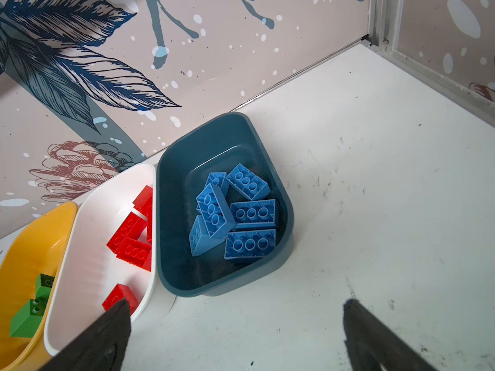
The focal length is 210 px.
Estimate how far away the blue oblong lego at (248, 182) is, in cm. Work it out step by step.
Physical size ≈ 3.4 cm
Endpoints: (241, 194), (255, 174)
Size in the image = √((255 − 241)² + (194 − 174)²) = 24 px
Distance = focal length × physical size ÷ size in the image = 210 × 3.4 ÷ 24 = 29.8 cm
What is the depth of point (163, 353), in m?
0.256
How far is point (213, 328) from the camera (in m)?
0.249
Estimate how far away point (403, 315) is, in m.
0.191
